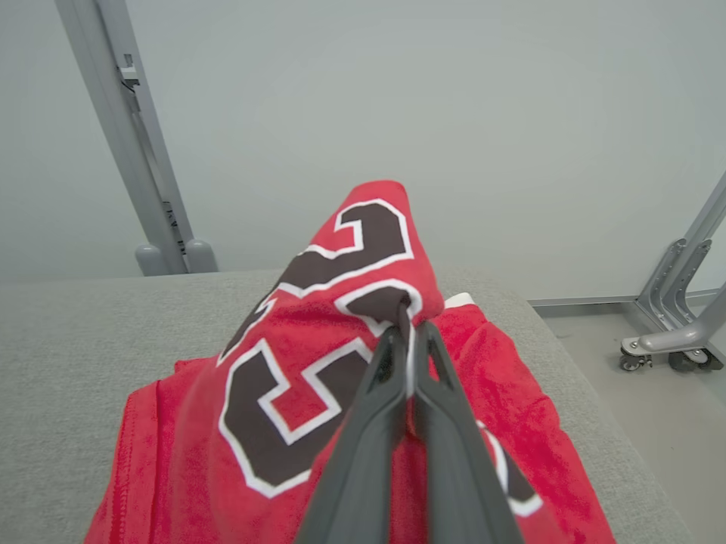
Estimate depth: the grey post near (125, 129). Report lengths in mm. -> 536 mm
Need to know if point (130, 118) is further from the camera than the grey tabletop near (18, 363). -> yes
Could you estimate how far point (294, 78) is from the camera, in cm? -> 51.6 cm
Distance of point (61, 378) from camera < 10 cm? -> no
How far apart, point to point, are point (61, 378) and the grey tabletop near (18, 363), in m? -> 0.041 m
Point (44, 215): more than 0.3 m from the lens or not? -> yes
